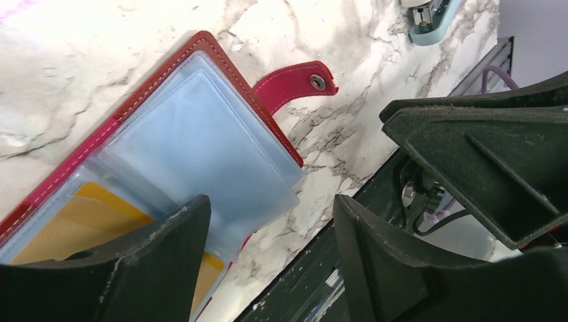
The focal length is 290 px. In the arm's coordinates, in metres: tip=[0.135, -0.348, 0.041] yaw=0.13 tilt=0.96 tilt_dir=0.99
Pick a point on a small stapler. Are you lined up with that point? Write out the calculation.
Small stapler: at (433, 18)
Going straight down, the gripper lands at: (252, 193)
Gap right in the picture ~ 0.197 m
Gap up in the picture ~ 0.126 m
Picture right, in the arm's axes = (cos(yaw), sin(yaw)) = (cos(0.13), sin(0.13)) = (0.992, 0.130)
Picture up, in the arm's axes = (-sin(yaw), cos(yaw)) = (-0.130, 0.992)
Move = gap right * picture right + gap up * picture up = 0.197 * (0.992, 0.130) + 0.126 * (-0.130, 0.992) = (0.179, 0.151) m
New position = tip + move = (0.135, -0.348) + (0.179, 0.151) = (0.314, -0.197) m
Distance to move = sqrt(0.179**2 + 0.151**2) = 0.234 m
Lined up (within 0.02 m)? 0.234 >= 0.02, so no
